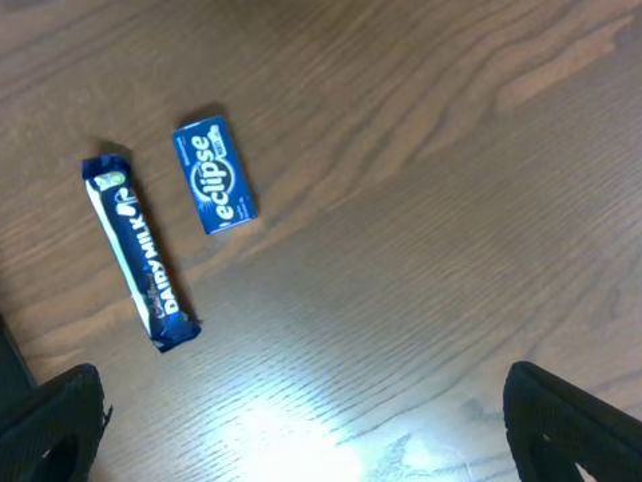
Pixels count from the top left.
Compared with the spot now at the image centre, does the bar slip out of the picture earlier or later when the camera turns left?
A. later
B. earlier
A
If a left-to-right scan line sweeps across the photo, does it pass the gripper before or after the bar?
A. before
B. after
B
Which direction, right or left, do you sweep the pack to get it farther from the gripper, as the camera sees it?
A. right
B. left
B
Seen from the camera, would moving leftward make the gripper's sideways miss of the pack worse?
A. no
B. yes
A
